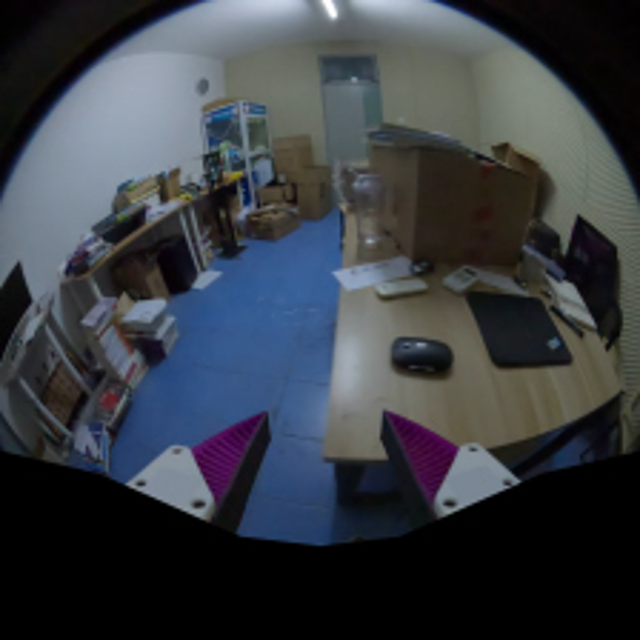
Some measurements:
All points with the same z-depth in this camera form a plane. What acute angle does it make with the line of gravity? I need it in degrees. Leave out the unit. 41
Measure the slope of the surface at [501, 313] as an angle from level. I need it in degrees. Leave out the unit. 0
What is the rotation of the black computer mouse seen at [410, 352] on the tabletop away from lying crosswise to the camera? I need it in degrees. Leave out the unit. 15
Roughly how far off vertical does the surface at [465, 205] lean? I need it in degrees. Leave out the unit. 0
